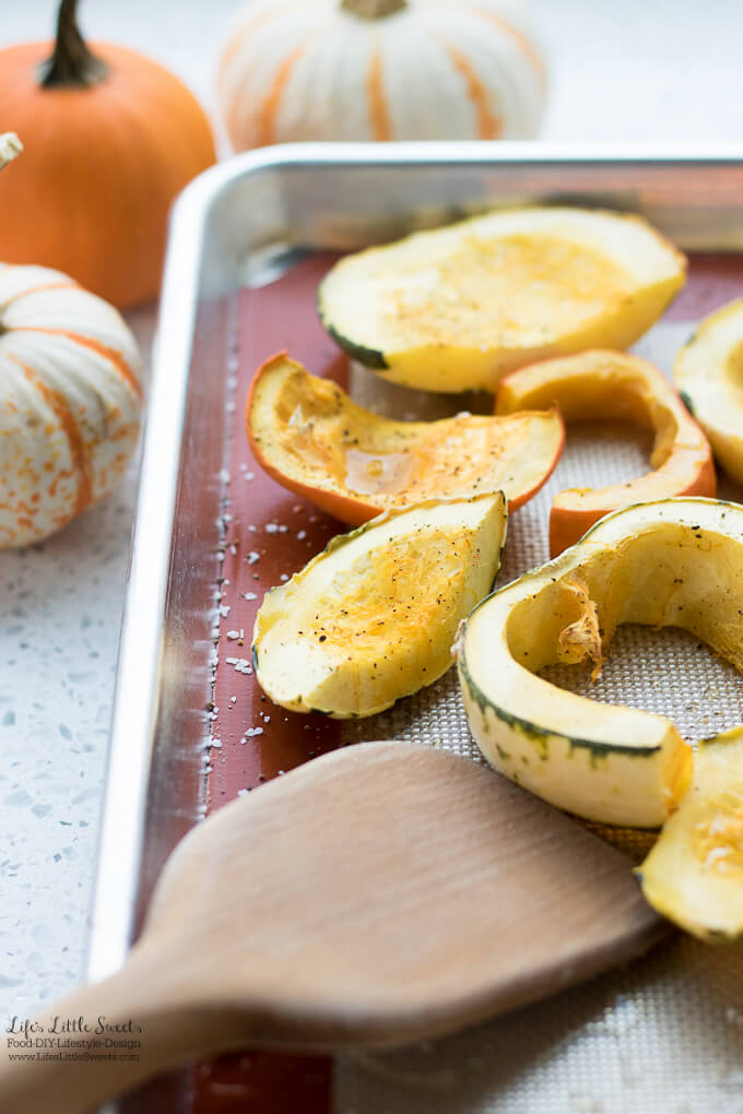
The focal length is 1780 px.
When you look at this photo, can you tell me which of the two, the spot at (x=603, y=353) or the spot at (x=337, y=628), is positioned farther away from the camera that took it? spot at (x=603, y=353)
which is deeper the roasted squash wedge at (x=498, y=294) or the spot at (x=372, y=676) roasted squash wedge at (x=498, y=294)
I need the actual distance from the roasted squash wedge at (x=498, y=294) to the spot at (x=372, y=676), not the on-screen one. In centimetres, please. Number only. 16.8
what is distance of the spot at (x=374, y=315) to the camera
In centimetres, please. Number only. 55.2
